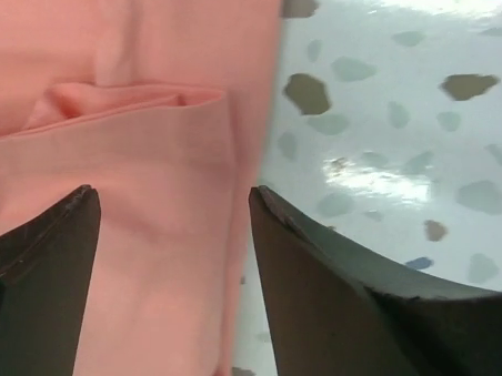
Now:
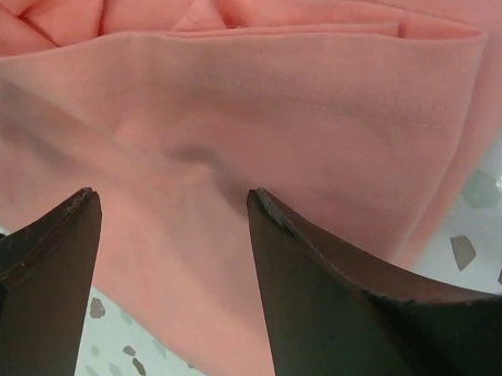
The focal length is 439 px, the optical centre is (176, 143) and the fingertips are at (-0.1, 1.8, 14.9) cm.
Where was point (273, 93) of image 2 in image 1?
[108, 158]
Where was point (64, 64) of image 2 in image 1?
out of view
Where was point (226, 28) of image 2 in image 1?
[64, 119]
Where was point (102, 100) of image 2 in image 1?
out of view
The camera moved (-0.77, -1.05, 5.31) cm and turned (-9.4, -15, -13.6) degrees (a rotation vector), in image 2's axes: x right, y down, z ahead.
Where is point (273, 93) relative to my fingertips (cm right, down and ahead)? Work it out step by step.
In image 1: (108, 158)
Lens distortion: small
Without the rotation = (108, 158) rotated by (9.4, 15, 13.6) degrees = (230, 83)
Parallax in x = 230 - 273 = -43 px
Pixels from centre = 230 - 176 = 54 px
Depth = (focal length * move right - pixels from centre * move ahead) / parallax = (439 * (-0.77) - 54 * 5.31) / (-43) = (-338.03 - 286.74) / (-43) = -624.77 / (-43) = 14.5 cm
Right of the camera = (x - centre x) * depth / focal length = (273 - 176) * 14.5 / 439 = 3.2 cm
Down from the camera = (y - centre y) * depth / focal length = (93 - 143) * 14.5 / 439 = -1.7 cm
Offset = (right, down, depth) - fingertips = (3.2, -1.7, 14.5) - (-0.1, 1.8, 14.9) = (3.3, -3.5, -0.4) cm
Would the fingertips close on that exact spot? no
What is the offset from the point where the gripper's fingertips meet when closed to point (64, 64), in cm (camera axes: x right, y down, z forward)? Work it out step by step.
In image 1: out of view, so can't triangulate
Depth by eye ~ 16.7 cm
Right of the camera = (x - centre x) * depth / focal length = (64 - 176) * 16.7 / 439 = -4.3 cm
Down from the camera = (y - centre y) * depth / focal length = (64 - 143) * 16.7 / 439 = -3.0 cm
Offset = (right, down, depth) - fingertips = (-4.3, -3.0, 16.7) - (-0.1, 1.8, 14.9) = (-4.2, -4.8, 1.8) cm
Would the fingertips close on that exact spot? no
